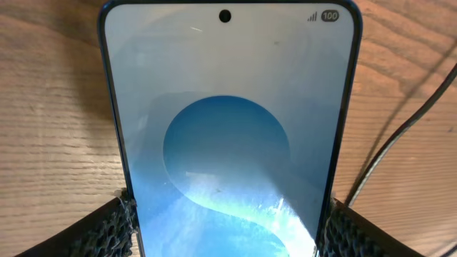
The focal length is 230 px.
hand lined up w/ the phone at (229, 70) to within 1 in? no
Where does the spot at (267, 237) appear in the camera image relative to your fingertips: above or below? below
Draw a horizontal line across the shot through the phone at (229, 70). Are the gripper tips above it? no
